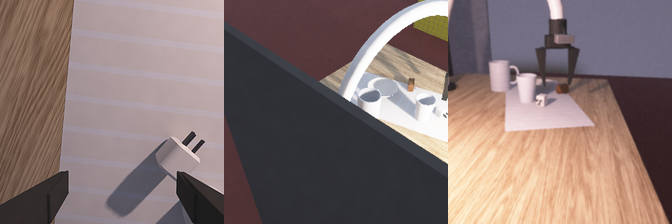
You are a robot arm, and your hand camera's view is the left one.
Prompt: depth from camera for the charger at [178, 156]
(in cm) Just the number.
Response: 16.7

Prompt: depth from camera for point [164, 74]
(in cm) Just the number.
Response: 19.7

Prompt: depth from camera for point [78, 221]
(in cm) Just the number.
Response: 22.2

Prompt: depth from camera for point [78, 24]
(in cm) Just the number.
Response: 19.9

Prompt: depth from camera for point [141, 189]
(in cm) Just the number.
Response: 21.2

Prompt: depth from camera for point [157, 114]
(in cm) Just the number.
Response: 20.2

